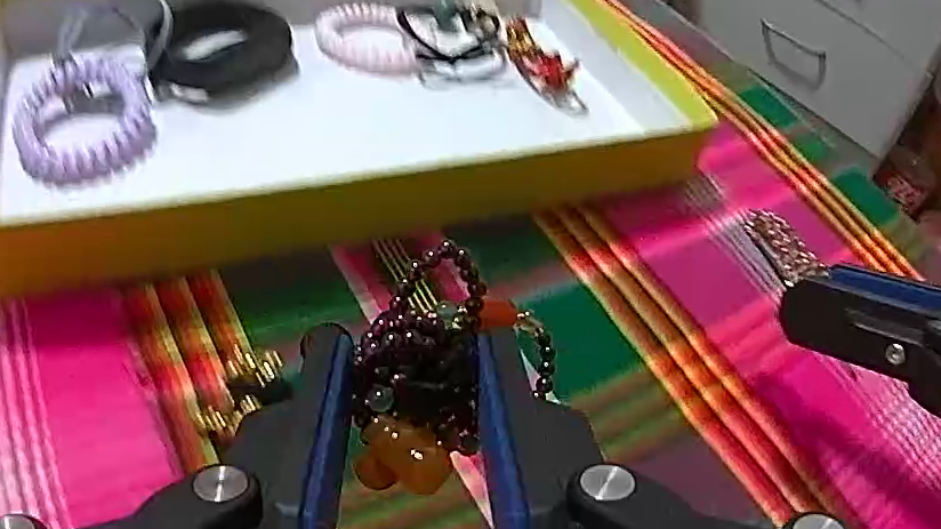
A puck slides from the black wristband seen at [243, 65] horizontally toward the left border of the image. Will it go over the image's central vertical line? Return JSON.
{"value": "no"}
If this photo were mirrored side-to-side, on which side of centre would the black wristband be: right or left? Return JSON.
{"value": "right"}
